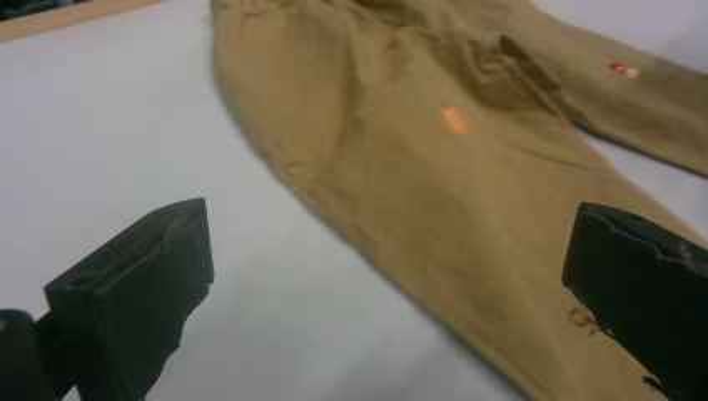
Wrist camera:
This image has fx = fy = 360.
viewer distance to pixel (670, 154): 0.24 meters.
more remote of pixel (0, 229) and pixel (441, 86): Pixel (441, 86).
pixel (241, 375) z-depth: 0.15 meters.
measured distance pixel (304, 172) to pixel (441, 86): 0.11 meters.
